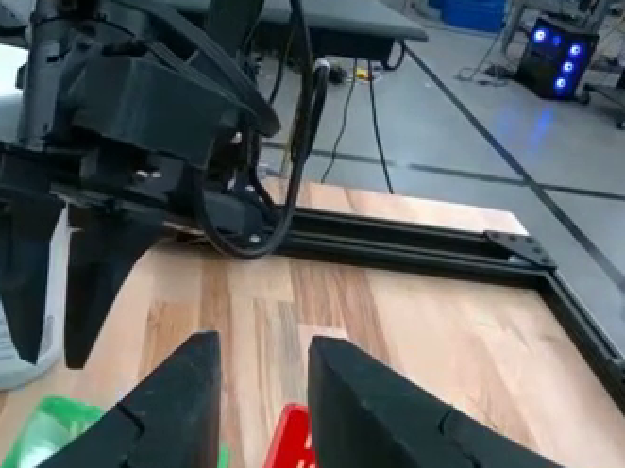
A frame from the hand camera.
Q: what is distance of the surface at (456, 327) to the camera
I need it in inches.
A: Roughly 23.8 in.
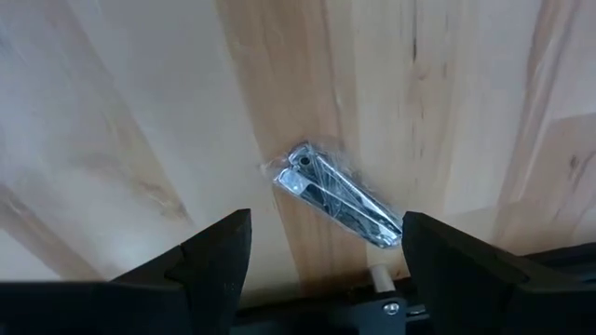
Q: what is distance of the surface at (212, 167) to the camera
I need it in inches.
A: Roughly 5.3 in.
